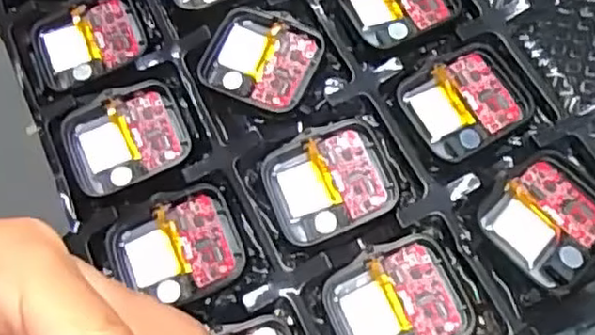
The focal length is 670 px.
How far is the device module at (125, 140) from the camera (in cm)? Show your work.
Endpoints: (69, 160), (180, 112)
True size: about 4.4 cm
Size in pixels = sqrt((180 - 69)^2 + (160 - 112)^2) = 121 px
Depth = focal length * true size / size in pixels = 670 * 4.4 / 121 = 24.4 cm
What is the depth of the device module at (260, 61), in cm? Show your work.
Endpoints: (216, 34), (310, 81)
True size: about 3.9 cm
Size in pixels = sqrt((310 - 216)^2 + (81 - 34)^2) = 105 px
Depth = focal length * true size / size in pixels = 670 * 3.9 / 105 = 24.9 cm
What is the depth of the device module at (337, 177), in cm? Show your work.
Endpoints: (272, 206), (383, 157)
True size: about 4.2 cm
Size in pixels = sqrt((383 - 272)^2 + (206 - 157)^2) = 121 px
Depth = focal length * true size / size in pixels = 670 * 4.2 / 121 = 23.3 cm
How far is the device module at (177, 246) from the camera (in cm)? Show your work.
Endpoints: (117, 277), (234, 224)
True size: about 4.3 cm
Size in pixels = sqrt((234 - 117)^2 + (277 - 224)^2) = 128 px
Depth = focal length * true size / size in pixels = 670 * 4.3 / 128 = 22.5 cm
